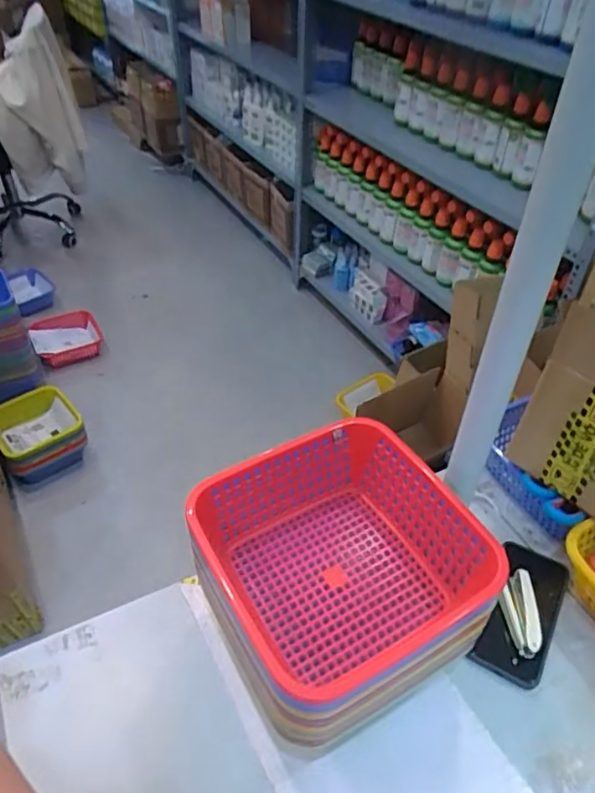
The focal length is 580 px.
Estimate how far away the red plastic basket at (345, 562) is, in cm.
54.1
